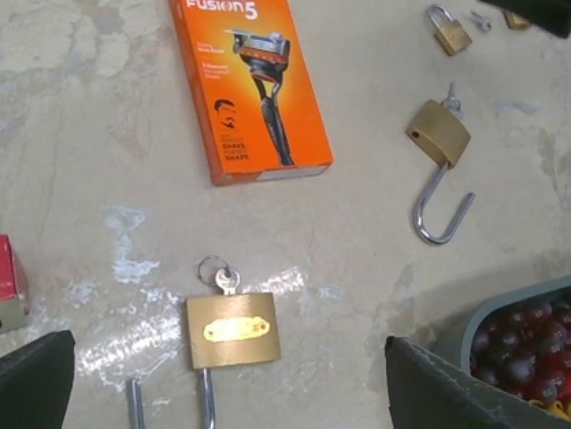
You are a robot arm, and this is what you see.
the open padlock located at <232, 331> or the orange razor box located at <251, 77> in front: open padlock
the point at <533, 333> camera range (inches): 17.1
the point at <89, 89> camera depth (inches): 16.0
the open padlock located at <232, 331> → the orange razor box located at <251, 77> length (inches): 8.1
